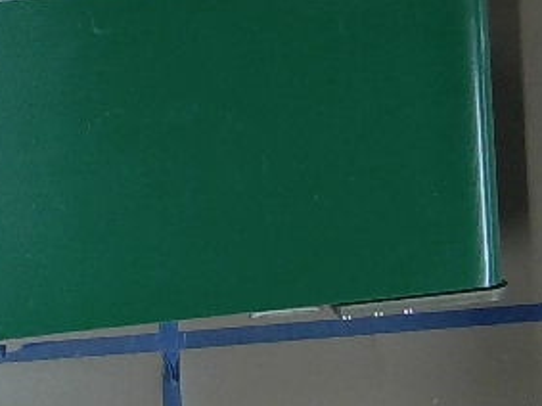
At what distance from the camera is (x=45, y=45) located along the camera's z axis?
0.377m

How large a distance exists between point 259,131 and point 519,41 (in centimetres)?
16.4

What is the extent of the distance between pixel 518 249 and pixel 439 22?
5.94 inches

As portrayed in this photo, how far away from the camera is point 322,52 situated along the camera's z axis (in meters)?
0.393

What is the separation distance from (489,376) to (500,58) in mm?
171

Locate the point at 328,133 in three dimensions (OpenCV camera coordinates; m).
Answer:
(0.025, -0.031, 0.397)

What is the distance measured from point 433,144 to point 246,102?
0.086 meters

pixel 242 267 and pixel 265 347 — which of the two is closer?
pixel 242 267

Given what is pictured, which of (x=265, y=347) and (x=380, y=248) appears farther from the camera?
(x=265, y=347)

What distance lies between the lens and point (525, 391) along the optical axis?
502 mm

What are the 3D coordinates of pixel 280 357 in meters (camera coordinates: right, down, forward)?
(0.005, 0.083, 0.482)

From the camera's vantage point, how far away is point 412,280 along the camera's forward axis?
409 mm

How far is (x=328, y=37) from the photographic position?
0.392m

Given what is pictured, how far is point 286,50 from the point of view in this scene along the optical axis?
391 mm

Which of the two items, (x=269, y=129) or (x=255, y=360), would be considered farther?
(x=255, y=360)

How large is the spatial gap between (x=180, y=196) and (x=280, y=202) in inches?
1.75

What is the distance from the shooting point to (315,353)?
19.06 inches

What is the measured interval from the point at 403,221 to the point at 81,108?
151mm

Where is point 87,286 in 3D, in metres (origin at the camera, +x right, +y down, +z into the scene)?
(-0.082, 0.037, 0.391)

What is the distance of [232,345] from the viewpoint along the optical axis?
478 mm

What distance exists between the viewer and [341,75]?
39.5 centimetres
